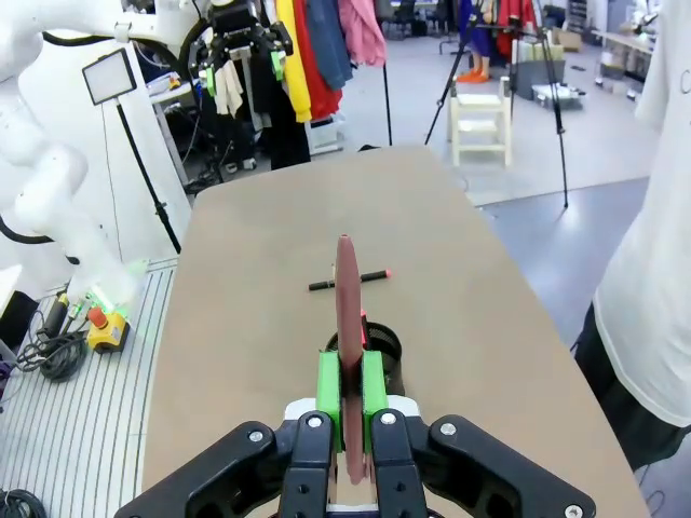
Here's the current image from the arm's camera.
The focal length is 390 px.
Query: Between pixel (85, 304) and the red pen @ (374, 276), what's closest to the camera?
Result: the red pen @ (374, 276)
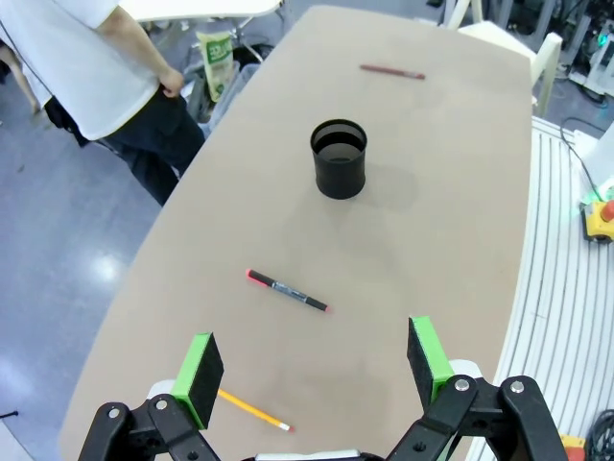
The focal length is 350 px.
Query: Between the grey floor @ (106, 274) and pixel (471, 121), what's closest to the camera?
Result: pixel (471, 121)
